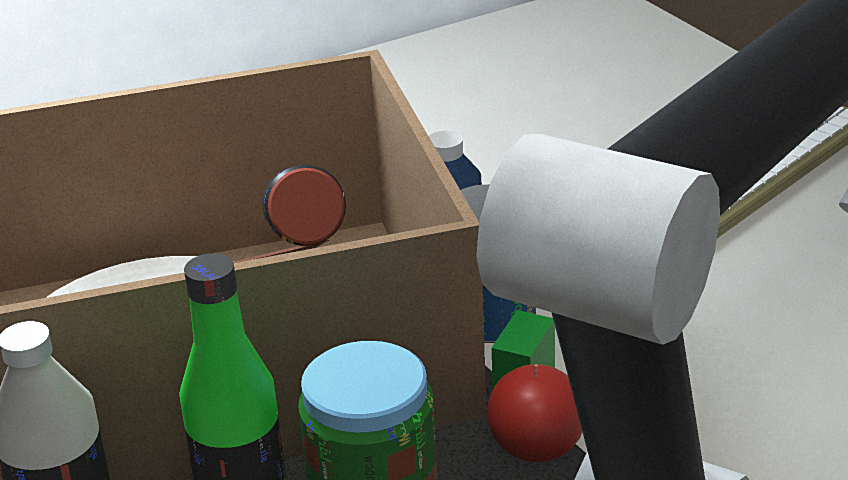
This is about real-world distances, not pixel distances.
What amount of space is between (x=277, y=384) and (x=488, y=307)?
20.5 cm

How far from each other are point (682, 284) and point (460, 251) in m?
0.396

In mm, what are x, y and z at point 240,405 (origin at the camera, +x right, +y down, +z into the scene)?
(-113, 102, 941)

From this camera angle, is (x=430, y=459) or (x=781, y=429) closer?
(x=430, y=459)

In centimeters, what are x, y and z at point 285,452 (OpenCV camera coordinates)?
(-10.1, 15.6, 111.5)

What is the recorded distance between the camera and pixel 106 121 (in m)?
1.261

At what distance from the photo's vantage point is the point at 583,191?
66.3cm

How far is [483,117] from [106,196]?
42.9cm

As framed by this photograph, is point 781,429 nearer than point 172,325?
No

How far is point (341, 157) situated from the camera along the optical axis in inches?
52.65

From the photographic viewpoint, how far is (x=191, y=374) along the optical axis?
0.944 metres

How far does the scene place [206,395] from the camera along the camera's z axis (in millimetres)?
939

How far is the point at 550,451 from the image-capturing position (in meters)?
1.073

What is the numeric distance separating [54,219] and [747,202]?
1.996ft

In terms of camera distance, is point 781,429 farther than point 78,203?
No

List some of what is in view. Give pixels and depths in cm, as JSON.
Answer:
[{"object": "bottle", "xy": [226, 384], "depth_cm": 93.6}]

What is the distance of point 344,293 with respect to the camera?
41.58 inches

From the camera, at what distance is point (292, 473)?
1.103 m
